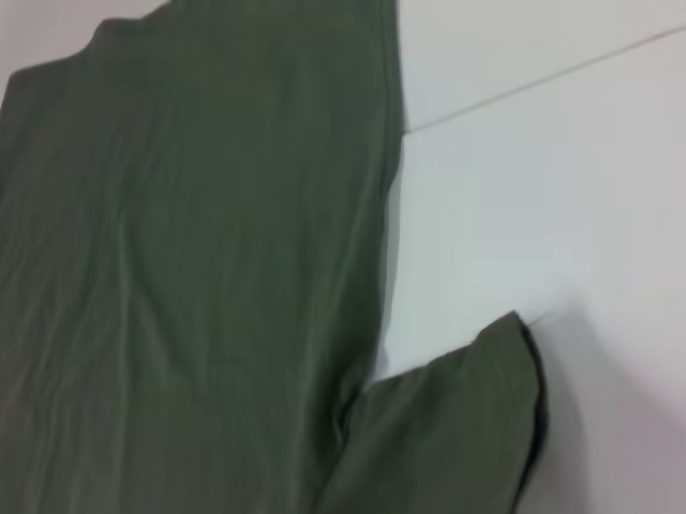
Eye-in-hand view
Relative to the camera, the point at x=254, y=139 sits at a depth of 45.5 centimeters.
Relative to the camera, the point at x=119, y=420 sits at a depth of 39.4 centimeters.
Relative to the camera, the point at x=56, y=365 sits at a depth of 45.1 centimeters.
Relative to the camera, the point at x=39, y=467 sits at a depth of 41.3 centimeters.
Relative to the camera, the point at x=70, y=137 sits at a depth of 60.1 centimeters.
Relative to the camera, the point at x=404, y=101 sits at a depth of 39.4 centimeters.
